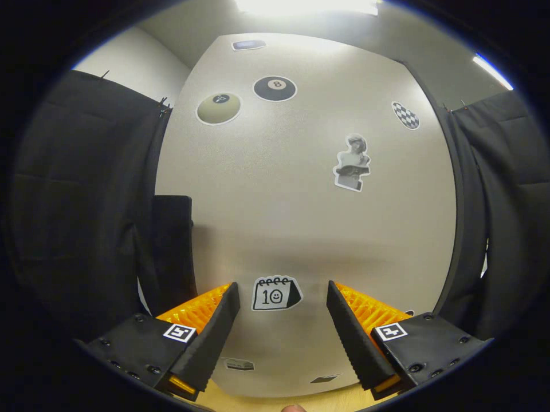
From the viewpoint of this photo, point (300, 92) is 17.7 centimeters away.
The distance from the camera to point (326, 183) is 16.3 centimeters.
The z-distance from the camera to point (415, 198) is 17.0 centimeters.
The photo places point (252, 184) at a depth of 15.9 centimeters.
The camera is separated from point (384, 145) by 17.5 centimeters.
The range from the camera to point (300, 301) is 14.8 centimeters.
The vector from point (415, 198) to point (300, 92) has a length of 19.5 centimeters.
From the lens, point (435, 261) is about 16.3 centimeters away.
